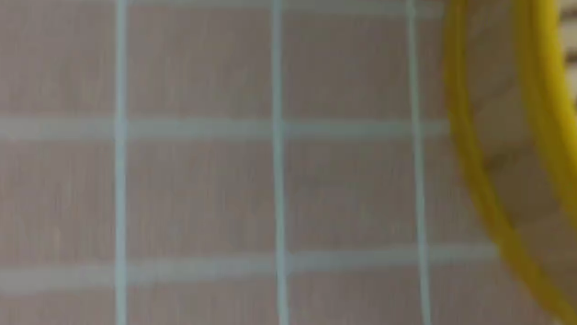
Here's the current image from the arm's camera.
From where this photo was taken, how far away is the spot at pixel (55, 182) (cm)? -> 26.2 centimeters.
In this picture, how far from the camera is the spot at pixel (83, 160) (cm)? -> 26.4 centimeters.
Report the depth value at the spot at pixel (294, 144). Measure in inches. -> 10.9 inches.
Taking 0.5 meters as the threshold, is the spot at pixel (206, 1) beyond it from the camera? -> No.
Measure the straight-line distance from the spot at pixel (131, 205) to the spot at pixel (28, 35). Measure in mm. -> 61 millimeters.
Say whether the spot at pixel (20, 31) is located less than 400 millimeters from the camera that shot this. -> Yes.
